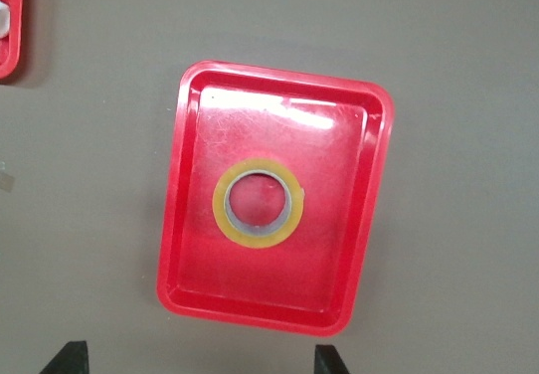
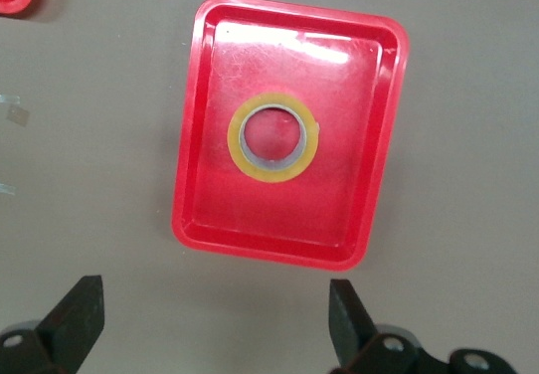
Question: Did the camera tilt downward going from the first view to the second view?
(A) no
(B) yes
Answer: B

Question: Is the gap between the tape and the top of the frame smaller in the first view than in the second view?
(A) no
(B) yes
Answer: A

